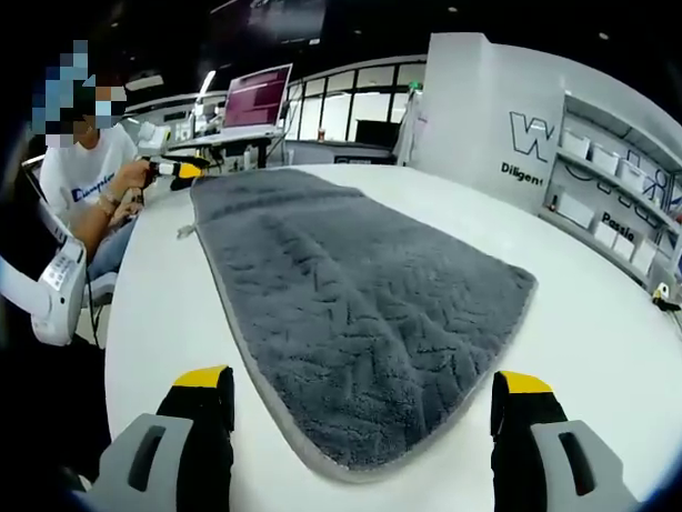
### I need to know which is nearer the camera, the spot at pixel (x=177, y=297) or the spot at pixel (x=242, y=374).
Closer: the spot at pixel (x=242, y=374)

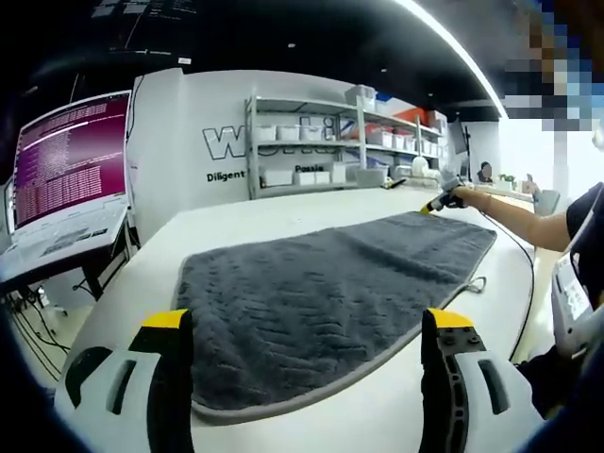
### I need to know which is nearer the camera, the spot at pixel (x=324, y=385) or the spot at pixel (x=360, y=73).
Closer: the spot at pixel (x=324, y=385)

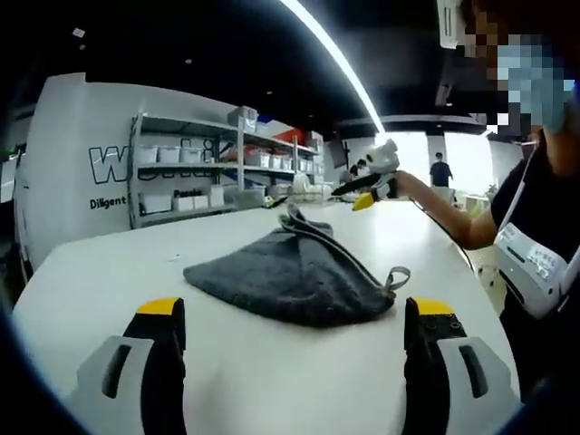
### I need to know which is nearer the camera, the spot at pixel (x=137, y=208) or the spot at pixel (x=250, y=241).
Closer: the spot at pixel (x=250, y=241)

